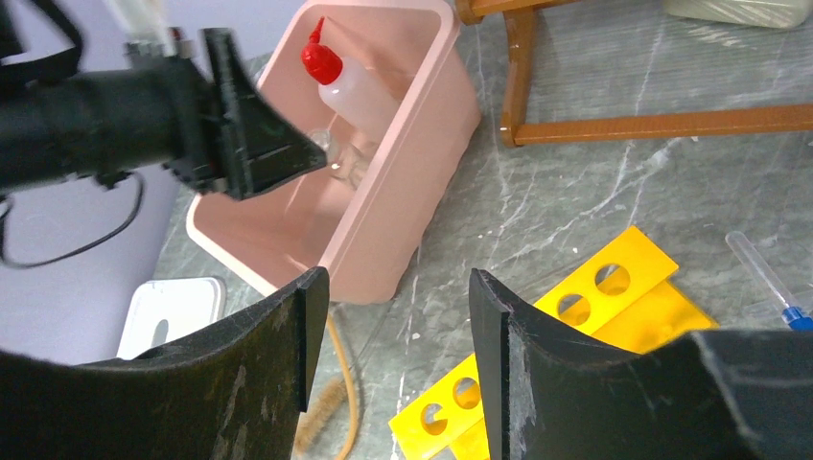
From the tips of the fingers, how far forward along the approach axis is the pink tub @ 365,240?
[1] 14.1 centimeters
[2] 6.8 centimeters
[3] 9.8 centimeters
1

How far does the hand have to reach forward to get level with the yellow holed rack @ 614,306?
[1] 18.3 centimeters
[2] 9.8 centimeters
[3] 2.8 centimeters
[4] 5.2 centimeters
4

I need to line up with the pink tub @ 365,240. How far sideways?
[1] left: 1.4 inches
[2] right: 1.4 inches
1

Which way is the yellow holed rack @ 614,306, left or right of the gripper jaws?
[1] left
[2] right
2

